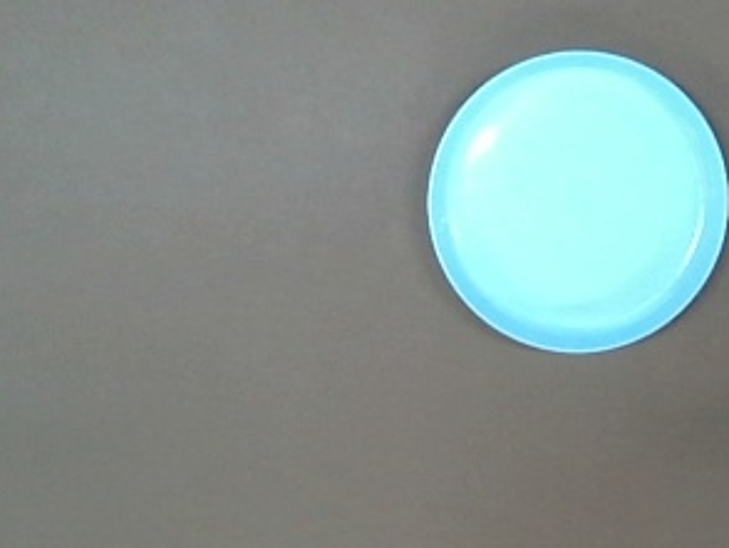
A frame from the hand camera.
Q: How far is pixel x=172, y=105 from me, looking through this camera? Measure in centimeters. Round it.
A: 65
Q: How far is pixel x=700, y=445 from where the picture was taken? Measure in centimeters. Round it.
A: 60
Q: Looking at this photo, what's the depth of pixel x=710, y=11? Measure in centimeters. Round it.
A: 57
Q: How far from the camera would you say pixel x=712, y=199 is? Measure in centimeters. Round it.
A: 57
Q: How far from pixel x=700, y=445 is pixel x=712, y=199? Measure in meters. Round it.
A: 0.16
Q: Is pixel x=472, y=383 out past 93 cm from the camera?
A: No
